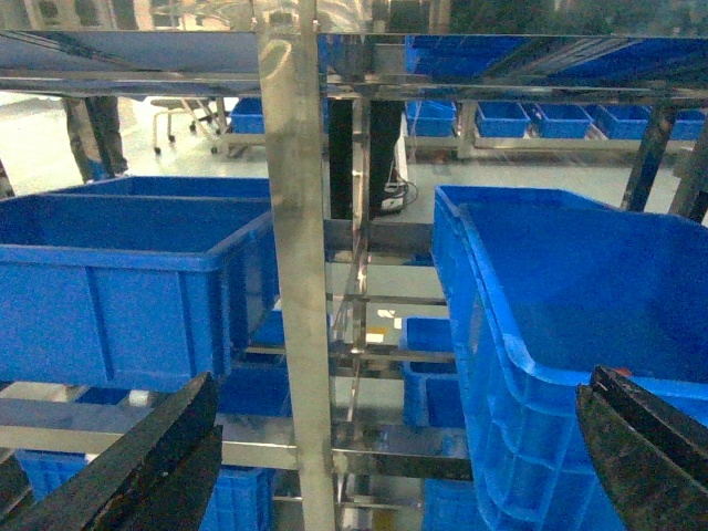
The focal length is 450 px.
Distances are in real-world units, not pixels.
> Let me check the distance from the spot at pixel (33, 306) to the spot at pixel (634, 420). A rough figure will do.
Around 58 cm.
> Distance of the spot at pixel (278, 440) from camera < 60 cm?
Yes.
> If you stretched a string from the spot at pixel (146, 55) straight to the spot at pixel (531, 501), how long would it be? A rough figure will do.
Around 52 cm.
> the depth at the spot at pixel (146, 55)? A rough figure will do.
Around 43 cm.
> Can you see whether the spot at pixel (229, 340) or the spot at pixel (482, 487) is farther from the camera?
The spot at pixel (229, 340).
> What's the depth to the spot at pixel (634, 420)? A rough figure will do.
Around 8 cm.
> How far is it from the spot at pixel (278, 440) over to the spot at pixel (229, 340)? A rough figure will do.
Around 13 cm.
